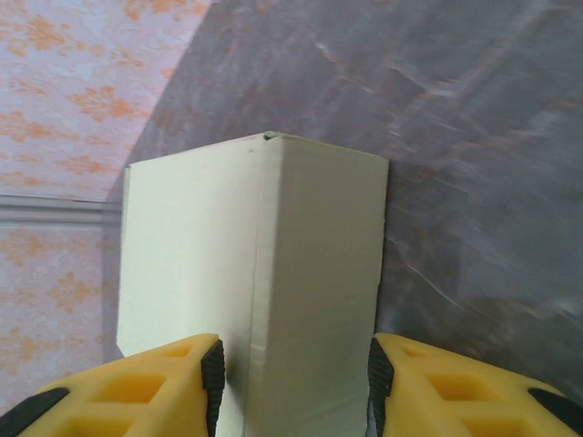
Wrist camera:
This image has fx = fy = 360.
Q1. Find the distance between the surface at (272, 265) and the camera. Give it in mm. Reply in plain English.
A1. It's roughly 81 millimeters from the lens.

Q2. closer one? the surface at (56, 284) / the surface at (415, 55)
Reply in plain English.
A2. It looks like the surface at (415, 55) is nearer.

Q3. Is distance camera to the surface at (64, 122) smaller than 730 millimeters? True or false?
A3. True

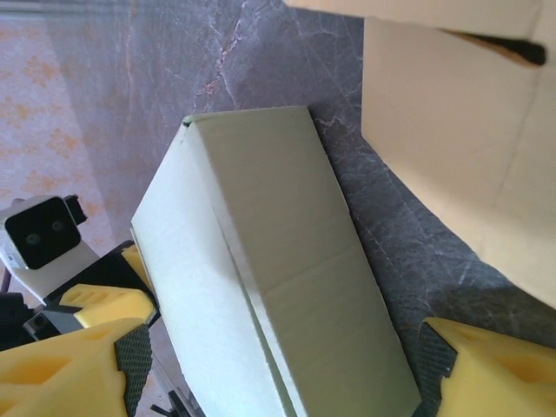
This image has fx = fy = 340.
Q4. Find the distance between the surface at (78, 81) and the camera. Give it in mm. Reply in plain English.
A4. It's roughly 489 millimeters from the lens.

Q5. closer one? the surface at (326, 73) / the surface at (516, 314)
Reply in plain English.
A5. It looks like the surface at (516, 314) is nearer.

Q6. Is distance camera to the surface at (95, 49) smaller than 250 millimeters? True or false?
A6. False

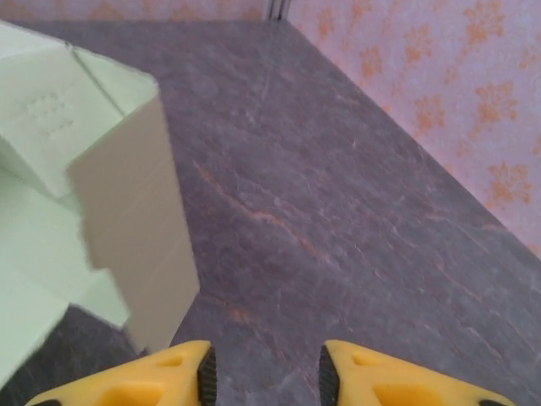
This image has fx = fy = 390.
Q7. Find the distance between the surface at (269, 207) and the camera. Give it in mm. Reply in plain English.
A7. It's roughly 401 millimeters from the lens.

Q8. closer one? the surface at (251, 141) / the surface at (271, 306)
Reply in plain English.
A8. It looks like the surface at (271, 306) is nearer.

Q9. Is distance camera to the surface at (527, 337) smaller than 200 millimeters? True or false?
A9. False

